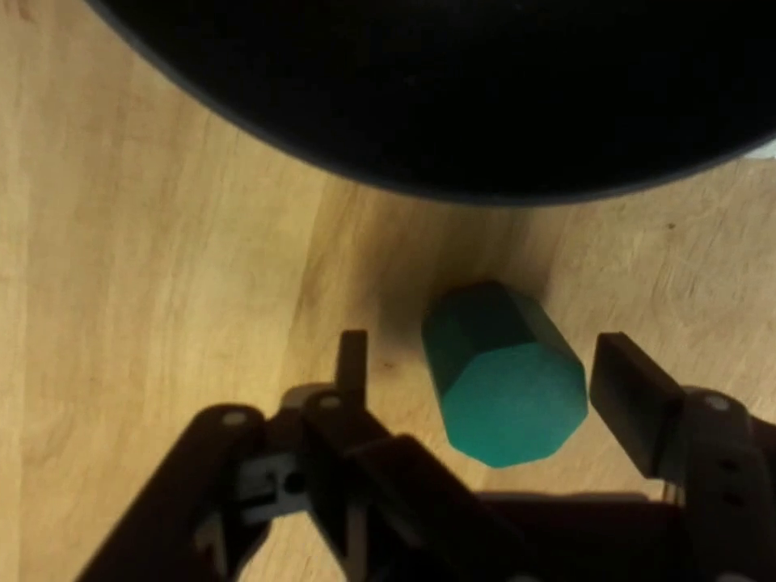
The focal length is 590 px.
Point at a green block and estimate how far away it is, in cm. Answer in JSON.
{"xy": [508, 370], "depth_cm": 14.6}
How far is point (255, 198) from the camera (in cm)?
16.4
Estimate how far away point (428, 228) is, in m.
0.170
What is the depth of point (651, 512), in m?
0.093
